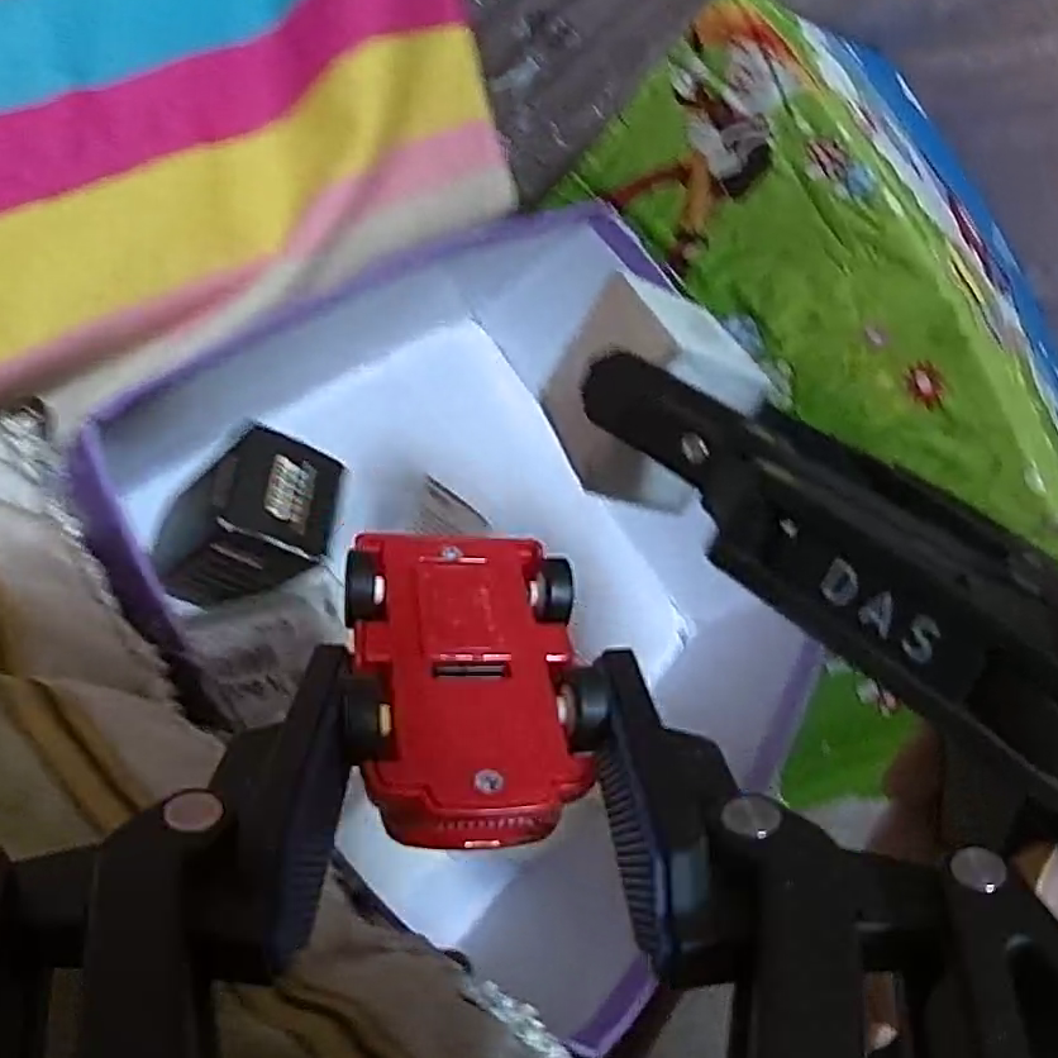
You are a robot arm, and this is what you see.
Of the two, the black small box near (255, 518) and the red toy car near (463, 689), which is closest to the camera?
the red toy car
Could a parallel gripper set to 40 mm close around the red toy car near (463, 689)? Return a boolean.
true
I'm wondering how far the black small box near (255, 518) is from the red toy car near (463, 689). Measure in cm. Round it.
14 cm
